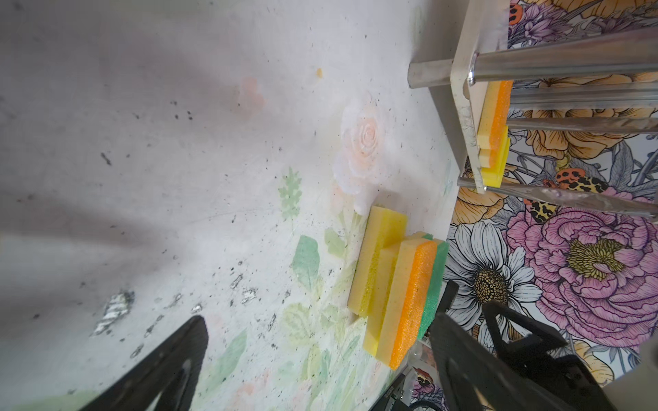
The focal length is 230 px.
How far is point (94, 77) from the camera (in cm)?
8.1
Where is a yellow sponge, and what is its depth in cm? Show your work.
Pixel: (387, 223)
Endpoints: (363, 316), (390, 210)
Size in pixels = √((390 − 363)² + (316 − 210)²) = 109 px
Actual size ≈ 11.4 cm
Distance = focal length × actual size ÷ size in pixels = 230 × 11.4 ÷ 109 = 24.1 cm
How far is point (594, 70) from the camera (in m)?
0.18
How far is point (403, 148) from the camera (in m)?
0.30
